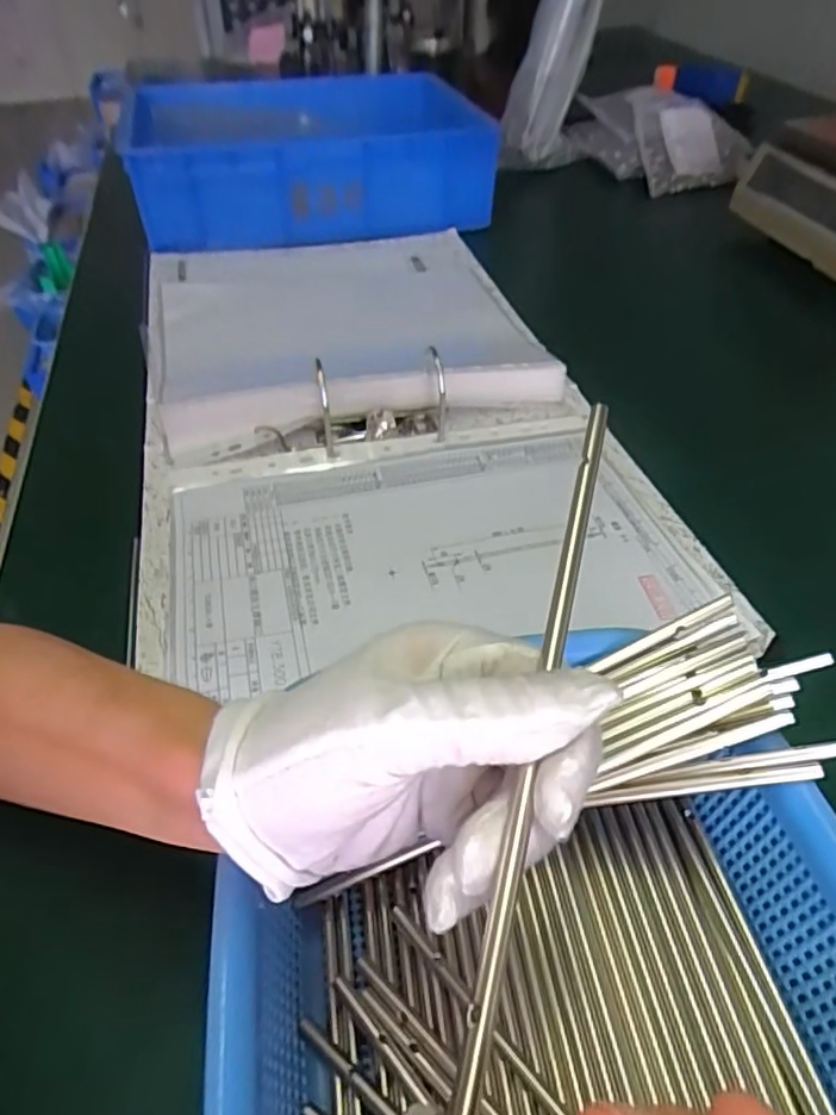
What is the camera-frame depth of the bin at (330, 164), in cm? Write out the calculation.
Edge pixels: (123, 166), (499, 147)
Real span across the line of sight ≈ 43.5 cm
Span in the image = √((499 - 123)² + (166 - 147)²) = 376 px
Focal length ≈ 690 px
Distance = focal length · real span / span in the image = 690 · 43.5 / 376 = 79.8 cm
